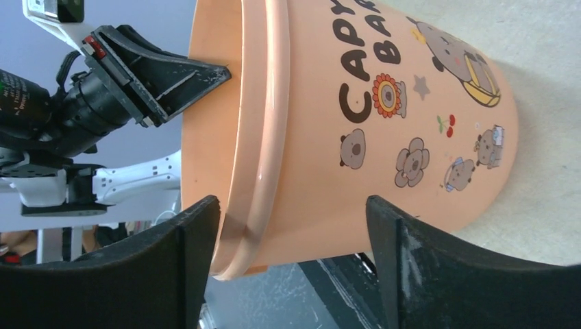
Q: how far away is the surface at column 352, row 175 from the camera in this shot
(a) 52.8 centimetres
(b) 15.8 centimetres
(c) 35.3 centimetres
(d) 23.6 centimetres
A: b
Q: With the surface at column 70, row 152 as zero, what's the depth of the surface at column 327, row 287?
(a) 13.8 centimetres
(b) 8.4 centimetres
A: a
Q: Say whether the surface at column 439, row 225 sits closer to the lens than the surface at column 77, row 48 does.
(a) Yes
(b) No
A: a
